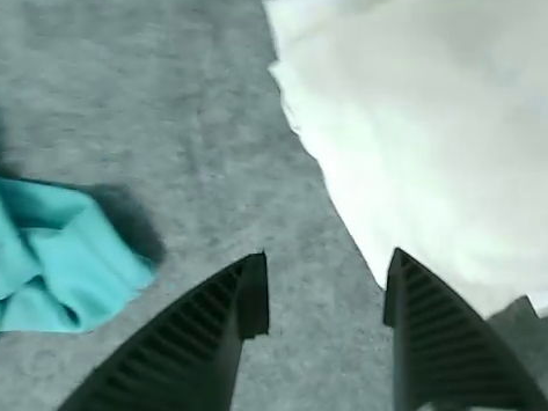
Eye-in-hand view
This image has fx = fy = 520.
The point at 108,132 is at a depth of 22.8 cm.
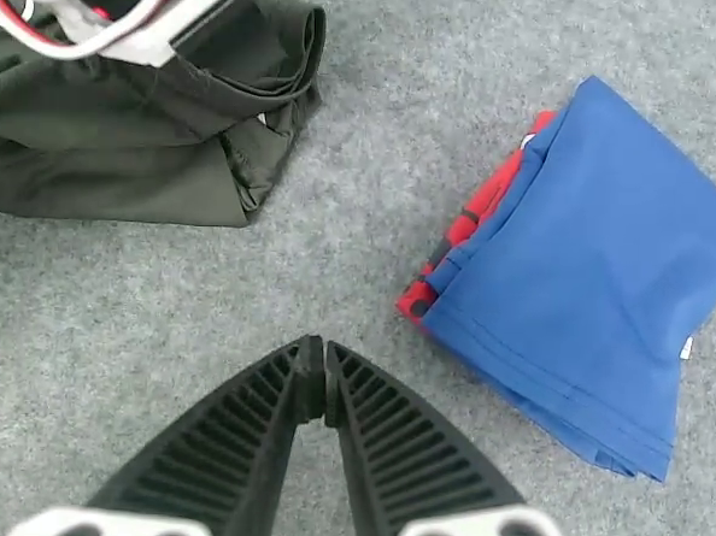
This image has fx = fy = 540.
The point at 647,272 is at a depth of 29.3 cm.
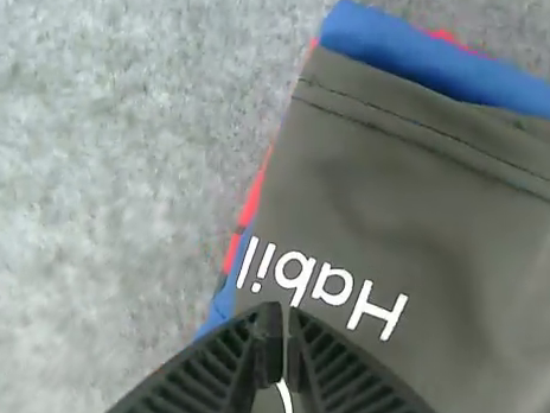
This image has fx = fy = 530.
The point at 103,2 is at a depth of 22.3 cm.
